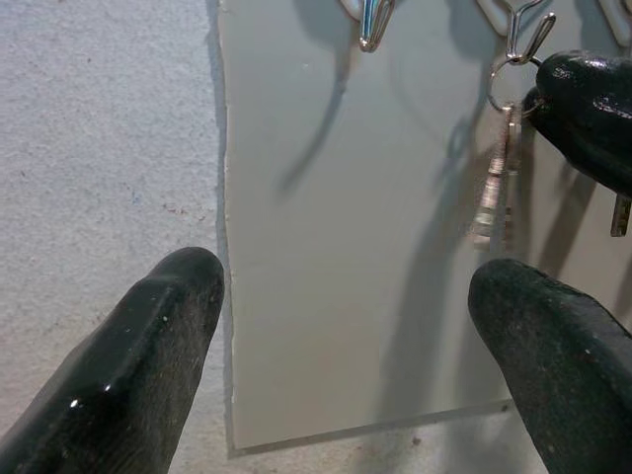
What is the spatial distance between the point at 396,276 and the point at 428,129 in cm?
5.7

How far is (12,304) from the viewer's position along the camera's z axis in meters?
0.135

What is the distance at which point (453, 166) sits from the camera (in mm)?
148

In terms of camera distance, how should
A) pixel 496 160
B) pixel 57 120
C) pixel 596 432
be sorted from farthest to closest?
1. pixel 496 160
2. pixel 57 120
3. pixel 596 432

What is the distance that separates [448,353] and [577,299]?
112 millimetres

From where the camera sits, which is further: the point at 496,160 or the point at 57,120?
the point at 496,160

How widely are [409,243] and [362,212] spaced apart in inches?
0.91

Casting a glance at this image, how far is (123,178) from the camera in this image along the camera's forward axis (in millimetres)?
135

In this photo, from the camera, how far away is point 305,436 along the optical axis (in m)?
0.175

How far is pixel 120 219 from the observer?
13.7cm

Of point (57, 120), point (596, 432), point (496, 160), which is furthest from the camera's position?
point (496, 160)

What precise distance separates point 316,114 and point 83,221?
86mm

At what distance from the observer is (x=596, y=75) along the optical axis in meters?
0.113

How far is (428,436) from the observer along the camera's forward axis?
19.4 cm

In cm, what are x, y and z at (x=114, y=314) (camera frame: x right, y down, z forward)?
(-3.4, 1.3, 6.6)

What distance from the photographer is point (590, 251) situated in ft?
0.573

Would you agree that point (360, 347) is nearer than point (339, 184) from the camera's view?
No

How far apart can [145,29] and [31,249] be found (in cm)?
8.1

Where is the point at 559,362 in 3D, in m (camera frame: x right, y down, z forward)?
(0.041, 0.022, 0.068)

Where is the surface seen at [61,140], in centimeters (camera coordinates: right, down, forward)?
(-8.3, -3.1, 12.9)

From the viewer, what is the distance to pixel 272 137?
0.134 metres

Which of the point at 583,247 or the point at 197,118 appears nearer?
the point at 197,118
